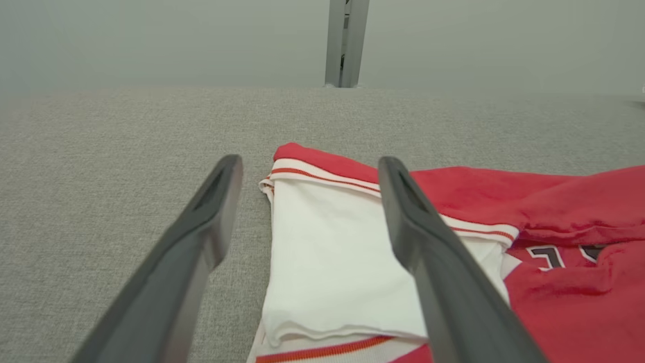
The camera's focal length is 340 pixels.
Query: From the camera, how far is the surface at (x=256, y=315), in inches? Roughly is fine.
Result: 8
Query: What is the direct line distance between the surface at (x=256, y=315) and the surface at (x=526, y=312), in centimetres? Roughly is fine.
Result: 15
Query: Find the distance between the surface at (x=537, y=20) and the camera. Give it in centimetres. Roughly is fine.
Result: 72
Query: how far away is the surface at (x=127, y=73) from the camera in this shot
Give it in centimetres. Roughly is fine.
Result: 70
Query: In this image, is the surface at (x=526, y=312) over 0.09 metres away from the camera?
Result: Yep
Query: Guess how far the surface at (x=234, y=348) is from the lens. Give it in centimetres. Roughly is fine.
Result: 19
